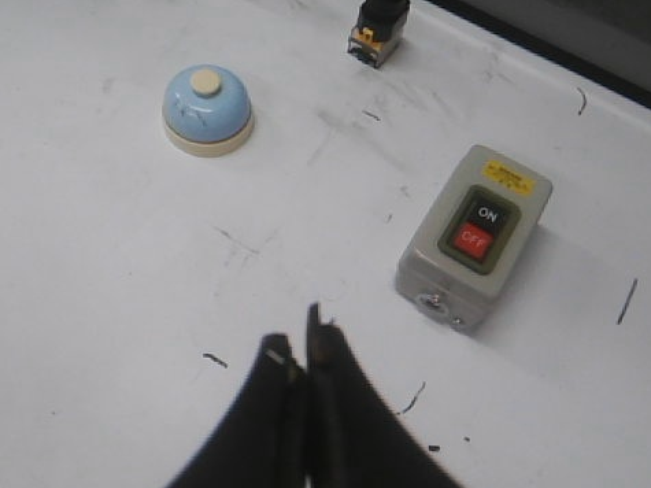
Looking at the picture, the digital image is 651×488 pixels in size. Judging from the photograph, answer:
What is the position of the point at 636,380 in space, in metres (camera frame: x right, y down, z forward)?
(0.182, 0.079, 0.415)

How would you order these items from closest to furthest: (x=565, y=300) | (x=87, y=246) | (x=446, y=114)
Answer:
(x=87, y=246) < (x=565, y=300) < (x=446, y=114)

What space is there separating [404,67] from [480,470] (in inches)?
11.30

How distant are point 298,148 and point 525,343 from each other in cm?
19.1

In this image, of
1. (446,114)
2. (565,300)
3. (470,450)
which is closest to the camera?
(470,450)

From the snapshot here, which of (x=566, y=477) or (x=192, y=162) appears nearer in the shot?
(x=566, y=477)

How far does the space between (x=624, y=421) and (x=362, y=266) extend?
0.560 ft

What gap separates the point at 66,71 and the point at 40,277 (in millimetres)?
160

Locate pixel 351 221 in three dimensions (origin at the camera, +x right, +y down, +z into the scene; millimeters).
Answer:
(17, -15, 440)

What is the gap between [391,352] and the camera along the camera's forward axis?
402 mm

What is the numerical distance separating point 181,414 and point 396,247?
6.55 inches

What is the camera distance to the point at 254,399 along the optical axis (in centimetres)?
9.0

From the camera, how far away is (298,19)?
20.41 inches

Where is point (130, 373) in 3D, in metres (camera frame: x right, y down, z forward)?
(-0.108, 0.071, 0.376)

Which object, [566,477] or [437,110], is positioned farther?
[437,110]

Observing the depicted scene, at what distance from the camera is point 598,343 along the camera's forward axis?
1.387 ft

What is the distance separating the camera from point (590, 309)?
0.433m

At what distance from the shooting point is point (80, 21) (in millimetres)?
490

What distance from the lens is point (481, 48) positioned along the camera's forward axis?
528mm

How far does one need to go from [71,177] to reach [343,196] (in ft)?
0.581

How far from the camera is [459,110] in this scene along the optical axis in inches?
19.52

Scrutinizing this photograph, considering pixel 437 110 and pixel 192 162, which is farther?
pixel 437 110

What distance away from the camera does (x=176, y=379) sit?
0.378 metres
